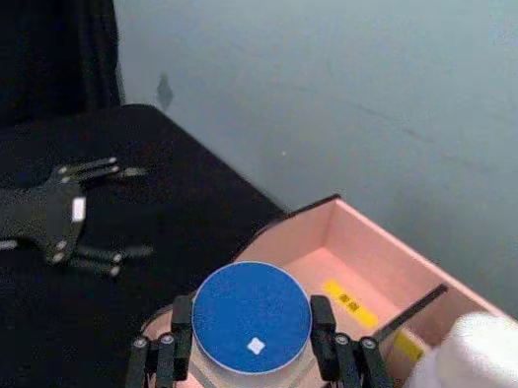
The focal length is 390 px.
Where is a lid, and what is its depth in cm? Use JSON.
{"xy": [246, 320], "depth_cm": 15.2}
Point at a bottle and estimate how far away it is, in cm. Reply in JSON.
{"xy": [478, 379], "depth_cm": 15.6}
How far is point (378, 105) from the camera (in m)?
0.376
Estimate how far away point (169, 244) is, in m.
0.474
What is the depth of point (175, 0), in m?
0.618
